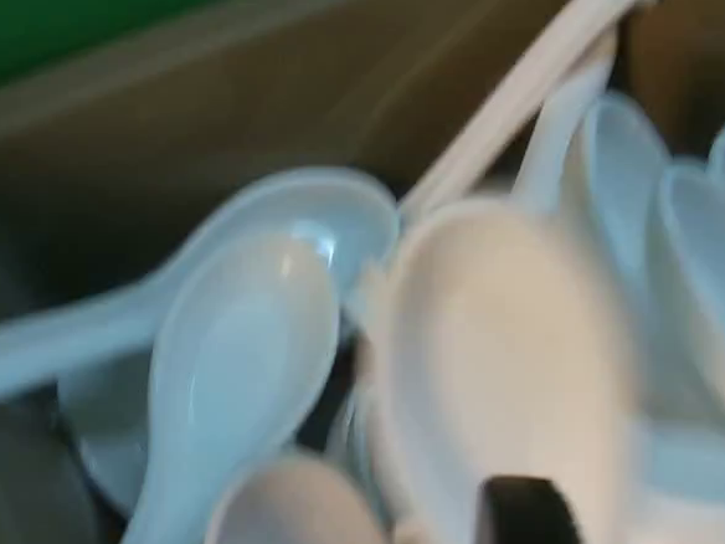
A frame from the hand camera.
I wonder if the glossy white soup spoon at (497, 363) is further away from the camera than the point at (317, 185). No
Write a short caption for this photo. A jumble of white spoons
closer one? the point at (447, 335) / the point at (409, 209) The point at (447, 335)
How far away does the point at (385, 258) sit from the point where this was shot? 23.8 cm
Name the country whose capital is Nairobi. Nairobi is the capital of Kenya.
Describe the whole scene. Several white, short-handled spoons with deep bowls lie jumbled together, seen close up. A brownish surface runs behind them, with a patch of green in the top left corner. The picture is blurry, and a dark object pokes in at the bottom edge.
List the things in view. There are several white spoons, a brownish surface behind them, a green patch in the corner and a dark object at the bottom edge.
